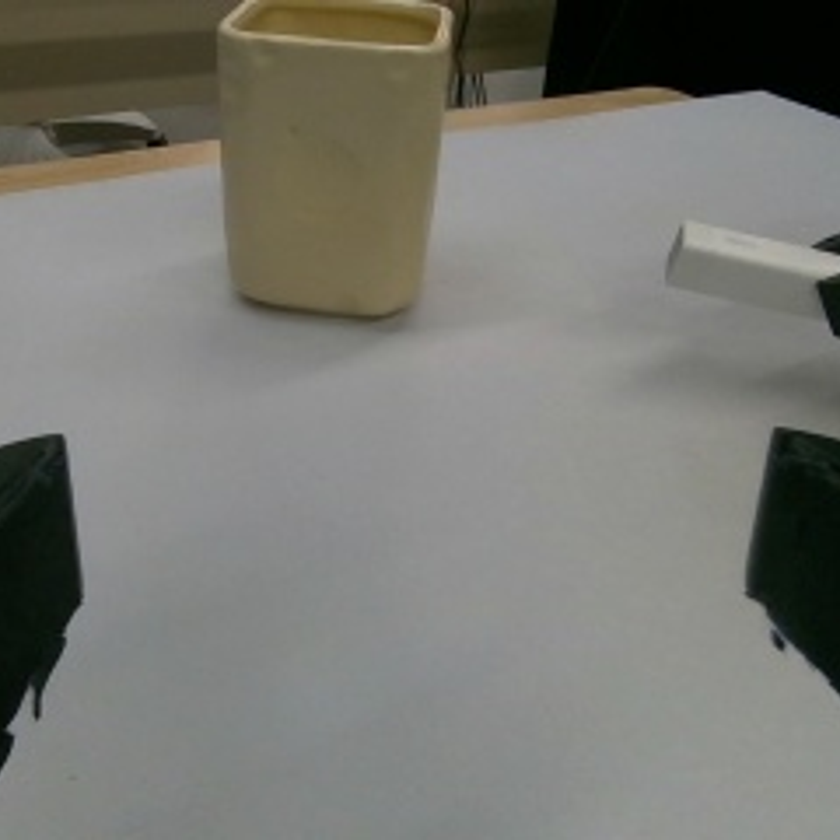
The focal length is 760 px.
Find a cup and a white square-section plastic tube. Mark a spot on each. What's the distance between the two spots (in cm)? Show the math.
Cup: pixel (330, 64), depth ≈ 25.4 cm
White square-section plastic tube: pixel (740, 267), depth ≈ 27.4 cm
Offset in the image plane ≈ 16.2 cm
Depth offset = 27.4 − 25.4 = 2.0 cm
Distance = √(offset in the image plane² + depth offset²) = √(16.2² + 2.0²) = 16.3 cm
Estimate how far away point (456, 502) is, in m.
0.245
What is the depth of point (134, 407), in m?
0.276
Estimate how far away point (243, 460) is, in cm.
25.6
